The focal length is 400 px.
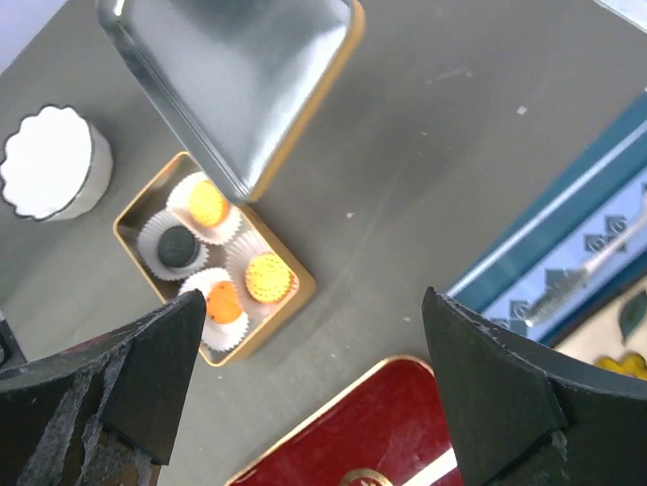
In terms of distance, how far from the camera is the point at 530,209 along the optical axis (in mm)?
348

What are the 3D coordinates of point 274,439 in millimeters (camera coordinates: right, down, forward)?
(-47, 186, 379)

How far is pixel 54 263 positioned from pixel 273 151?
0.423m

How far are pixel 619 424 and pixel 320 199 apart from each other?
360 millimetres

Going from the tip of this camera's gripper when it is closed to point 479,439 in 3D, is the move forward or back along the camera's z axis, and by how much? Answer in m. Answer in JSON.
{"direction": "back", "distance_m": 0.050}

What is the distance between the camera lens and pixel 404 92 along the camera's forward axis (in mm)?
397

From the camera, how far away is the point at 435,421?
0.342 m

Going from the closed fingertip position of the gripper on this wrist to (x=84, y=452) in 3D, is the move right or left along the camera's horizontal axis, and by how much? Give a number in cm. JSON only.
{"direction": "left", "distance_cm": 4.0}

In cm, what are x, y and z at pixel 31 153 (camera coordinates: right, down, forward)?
(-35.0, -11.1, 47.0)

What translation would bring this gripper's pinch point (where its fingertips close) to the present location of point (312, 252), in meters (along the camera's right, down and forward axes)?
(-0.007, -0.014, 0.248)

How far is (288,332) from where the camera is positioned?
39.1 cm

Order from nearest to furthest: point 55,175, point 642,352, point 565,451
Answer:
point 565,451 → point 642,352 → point 55,175

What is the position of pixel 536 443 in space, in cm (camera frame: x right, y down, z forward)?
(4.0, 3.7, 7.4)

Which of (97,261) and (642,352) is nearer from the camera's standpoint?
(642,352)

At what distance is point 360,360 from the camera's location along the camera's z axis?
1.209 ft

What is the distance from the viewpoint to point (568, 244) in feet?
1.095

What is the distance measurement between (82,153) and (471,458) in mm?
493

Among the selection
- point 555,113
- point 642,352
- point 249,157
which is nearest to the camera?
point 249,157

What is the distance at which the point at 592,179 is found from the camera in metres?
0.337

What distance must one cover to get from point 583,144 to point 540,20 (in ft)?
0.423

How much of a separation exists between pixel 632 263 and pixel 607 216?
0.043 m

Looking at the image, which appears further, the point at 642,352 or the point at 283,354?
the point at 283,354

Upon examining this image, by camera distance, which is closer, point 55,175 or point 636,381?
point 636,381

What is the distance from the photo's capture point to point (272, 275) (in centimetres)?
38.8

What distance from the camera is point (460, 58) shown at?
387mm

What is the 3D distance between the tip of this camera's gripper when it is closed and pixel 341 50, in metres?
0.108

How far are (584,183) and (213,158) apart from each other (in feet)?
1.012
